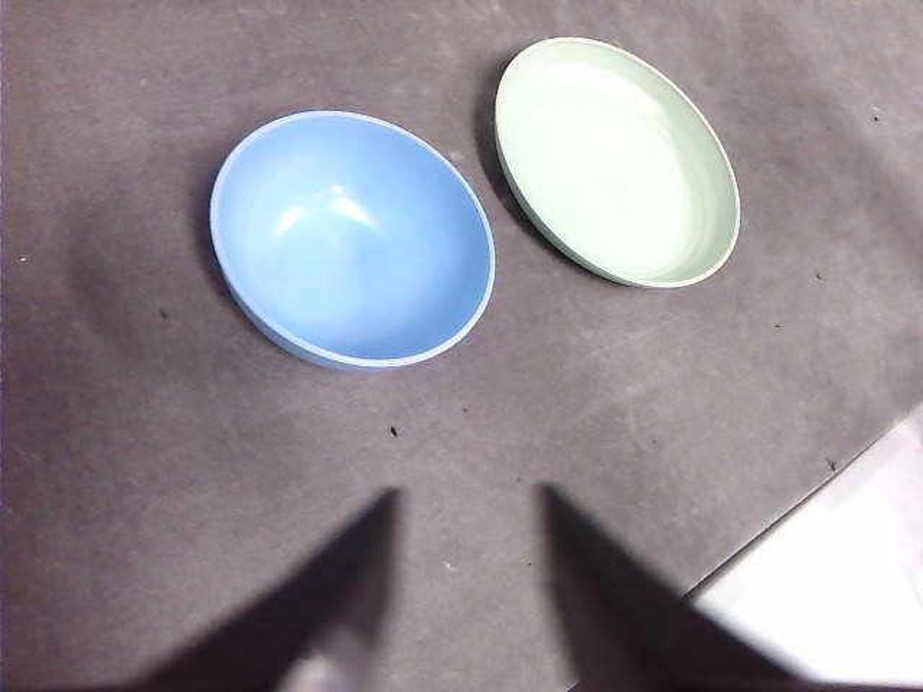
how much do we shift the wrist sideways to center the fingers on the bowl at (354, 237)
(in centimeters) Close to 6.6 centimeters to the left.
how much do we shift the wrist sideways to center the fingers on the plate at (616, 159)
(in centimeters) Close to 10.5 centimeters to the right.
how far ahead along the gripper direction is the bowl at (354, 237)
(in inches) 9.9 inches or so.
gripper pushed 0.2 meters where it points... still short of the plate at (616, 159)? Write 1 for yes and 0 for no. 1
